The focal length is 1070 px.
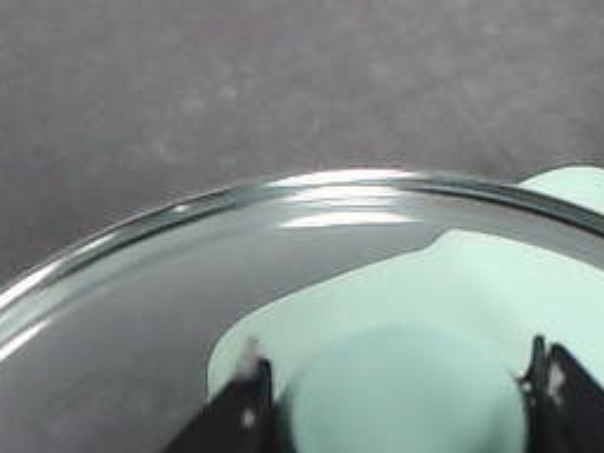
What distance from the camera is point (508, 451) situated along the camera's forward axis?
0.374 ft

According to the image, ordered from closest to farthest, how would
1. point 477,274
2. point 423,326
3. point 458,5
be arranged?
point 423,326
point 477,274
point 458,5

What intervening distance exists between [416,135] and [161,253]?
328 millimetres

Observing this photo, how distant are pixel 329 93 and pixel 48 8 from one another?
159 mm

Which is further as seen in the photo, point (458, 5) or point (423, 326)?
point (458, 5)

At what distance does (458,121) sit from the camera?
0.504 m

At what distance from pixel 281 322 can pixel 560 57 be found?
377 mm

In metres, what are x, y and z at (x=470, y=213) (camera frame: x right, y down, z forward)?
(0.031, -0.002, 0.194)

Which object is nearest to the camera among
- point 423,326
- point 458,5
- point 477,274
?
point 423,326

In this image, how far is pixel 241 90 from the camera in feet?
1.719

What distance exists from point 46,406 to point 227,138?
33.9cm

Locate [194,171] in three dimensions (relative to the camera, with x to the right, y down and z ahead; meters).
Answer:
(-0.049, -0.026, 0.496)

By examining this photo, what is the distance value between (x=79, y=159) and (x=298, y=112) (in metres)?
0.103

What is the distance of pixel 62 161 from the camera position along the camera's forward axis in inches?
19.78

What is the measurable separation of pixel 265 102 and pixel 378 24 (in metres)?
0.077

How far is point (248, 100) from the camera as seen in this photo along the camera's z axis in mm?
520

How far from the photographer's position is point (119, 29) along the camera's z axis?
0.553m

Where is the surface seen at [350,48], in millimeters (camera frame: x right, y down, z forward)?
(24, -90, 538)

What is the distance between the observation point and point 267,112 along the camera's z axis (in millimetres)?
514

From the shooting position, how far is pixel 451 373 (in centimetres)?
12.1

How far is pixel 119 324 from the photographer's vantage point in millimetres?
181

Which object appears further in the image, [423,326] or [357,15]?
[357,15]
